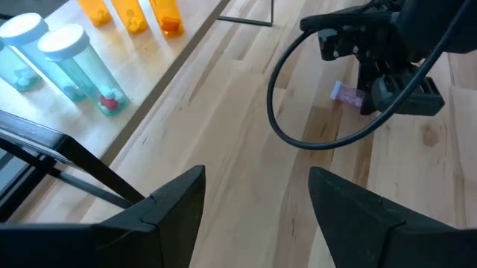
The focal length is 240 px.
Prompt: Looking from the camera, on which side of the yellow bottle located at <173, 33> would you find the white cap located at <63, 42>, right or left?
Response: left

Prompt: To focus on the white cap located at <63, 42> instead of the yellow bottle located at <173, 33>, should a photographer set the lens farther or nearer?
Response: nearer

Prompt: In the image, which direction should the yellow bottle located at <173, 33> be nudged to increase its distance from the white cap located at <63, 42>, right or left?
Response: right

Prompt: In 'the white cap located at <63, 42> is ___ the camera than the yellow bottle located at <173, 33>', which phrase, closer to or farther from, would make the sentence right?
Response: closer to

